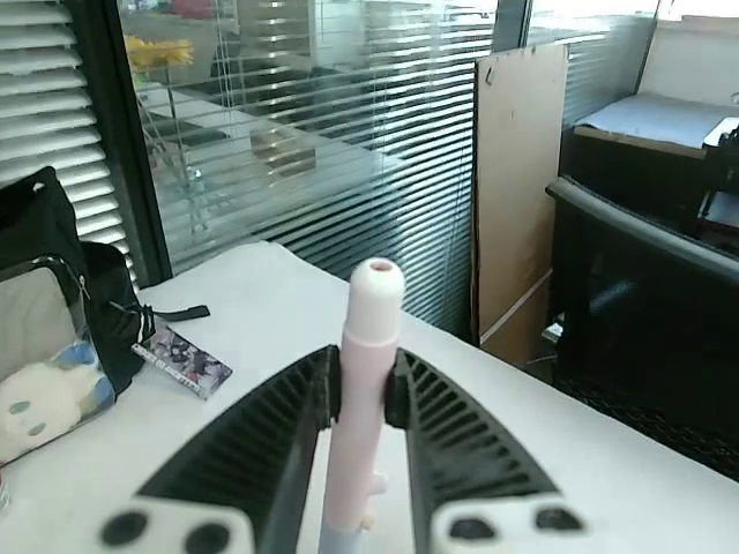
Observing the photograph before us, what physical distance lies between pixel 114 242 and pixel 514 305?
1.063m

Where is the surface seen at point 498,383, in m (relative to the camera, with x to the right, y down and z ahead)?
(0.132, 0.118, 0.580)

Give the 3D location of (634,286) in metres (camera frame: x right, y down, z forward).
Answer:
(0.275, 0.010, 0.564)

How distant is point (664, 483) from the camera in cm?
47.4

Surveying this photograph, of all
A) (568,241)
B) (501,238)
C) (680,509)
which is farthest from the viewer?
(501,238)

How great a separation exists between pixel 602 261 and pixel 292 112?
0.534 metres

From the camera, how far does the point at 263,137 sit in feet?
2.712

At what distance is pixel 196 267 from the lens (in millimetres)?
785

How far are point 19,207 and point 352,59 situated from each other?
1.962 feet

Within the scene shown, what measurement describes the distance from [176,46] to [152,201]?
202 mm

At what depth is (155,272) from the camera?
29.27 inches

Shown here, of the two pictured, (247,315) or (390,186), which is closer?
(247,315)

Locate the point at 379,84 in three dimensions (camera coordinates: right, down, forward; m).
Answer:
(-0.002, -0.356, 0.961)

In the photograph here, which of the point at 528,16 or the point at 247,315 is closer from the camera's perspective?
the point at 247,315

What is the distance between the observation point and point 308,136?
88.9 centimetres

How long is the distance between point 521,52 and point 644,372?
76.1 cm

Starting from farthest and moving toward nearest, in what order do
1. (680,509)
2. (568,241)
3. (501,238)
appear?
(501,238), (568,241), (680,509)

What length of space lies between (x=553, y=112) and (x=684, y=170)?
0.398m

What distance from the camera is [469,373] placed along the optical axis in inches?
23.41

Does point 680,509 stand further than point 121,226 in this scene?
No

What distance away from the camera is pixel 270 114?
0.820 meters

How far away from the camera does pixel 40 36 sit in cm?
55.6

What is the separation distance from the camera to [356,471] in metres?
0.148
